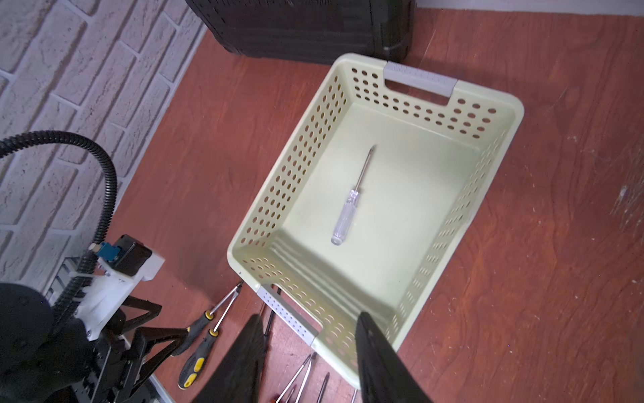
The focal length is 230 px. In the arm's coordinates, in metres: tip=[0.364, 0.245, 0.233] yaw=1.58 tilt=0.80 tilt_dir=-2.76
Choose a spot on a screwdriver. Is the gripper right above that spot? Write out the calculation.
Screwdriver: at (340, 231)
Going straight down, the gripper lands at: (373, 286)
Offset right in the picture: about -0.040 m
Offset up in the picture: about 0.067 m
Picture right, in the arm's axes = (cos(yaw), sin(yaw)) = (cos(1.58), sin(1.58)) = (-0.009, 1.000)
Picture up, in the arm's axes = (-sin(yaw), cos(yaw)) = (-1.000, -0.009)
Move = offset right * picture right + offset up * picture up = -0.040 * (-0.009, 1.000) + 0.067 * (-1.000, -0.009) = (-0.067, -0.041) m
Goal = tip + move = (0.364, 0.245) + (-0.067, -0.041) = (0.297, 0.204) m
Distance to move = sqrt((-0.067)^2 + (-0.041)^2) = 0.079 m
Lined up (within 0.02 m)? 0.079 >= 0.02, so no
